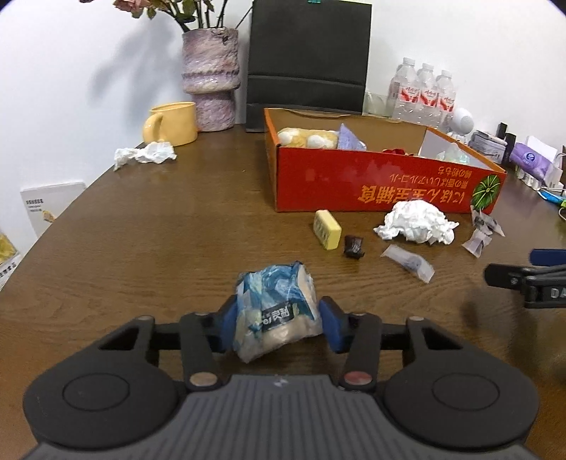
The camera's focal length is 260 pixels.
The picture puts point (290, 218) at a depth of 26.4cm.
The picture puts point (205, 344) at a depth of 7.6cm.
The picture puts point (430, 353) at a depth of 6.5cm.
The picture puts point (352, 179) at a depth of 25.4cm.
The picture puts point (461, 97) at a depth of 58.1cm.
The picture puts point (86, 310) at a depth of 15.5cm.
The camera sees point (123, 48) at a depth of 48.1cm.
